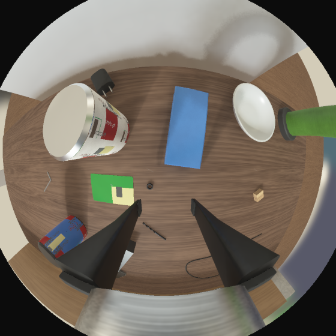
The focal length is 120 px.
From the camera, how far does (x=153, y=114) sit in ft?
0.558

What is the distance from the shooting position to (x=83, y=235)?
0.181 meters

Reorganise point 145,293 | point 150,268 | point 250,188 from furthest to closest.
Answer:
point 145,293, point 150,268, point 250,188

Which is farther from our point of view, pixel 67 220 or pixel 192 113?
pixel 67 220

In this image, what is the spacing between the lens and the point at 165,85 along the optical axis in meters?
0.162

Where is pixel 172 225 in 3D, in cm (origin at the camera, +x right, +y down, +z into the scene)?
(0.9, 11.0, 20.3)

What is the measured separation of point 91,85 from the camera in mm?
152

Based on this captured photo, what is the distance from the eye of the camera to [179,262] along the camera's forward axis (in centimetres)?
22.5

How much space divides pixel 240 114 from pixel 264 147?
3.72 inches

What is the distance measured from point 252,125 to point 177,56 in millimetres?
481

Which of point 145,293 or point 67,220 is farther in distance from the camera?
point 145,293

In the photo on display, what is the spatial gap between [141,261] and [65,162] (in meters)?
0.291

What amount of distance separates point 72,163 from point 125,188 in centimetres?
12.6

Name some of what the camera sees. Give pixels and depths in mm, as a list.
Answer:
- card (113, 189): 186 mm
- bowl (254, 112): 169 mm
- charger (102, 81): 132 mm
- block (186, 127): 136 mm
- nut (151, 185): 183 mm
- can (83, 125): 66 mm

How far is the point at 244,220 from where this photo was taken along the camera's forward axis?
0.211 meters

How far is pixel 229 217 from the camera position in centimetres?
20.7

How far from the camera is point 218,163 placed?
0.187 metres

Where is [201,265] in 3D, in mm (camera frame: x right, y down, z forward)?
(93, 272, 232)
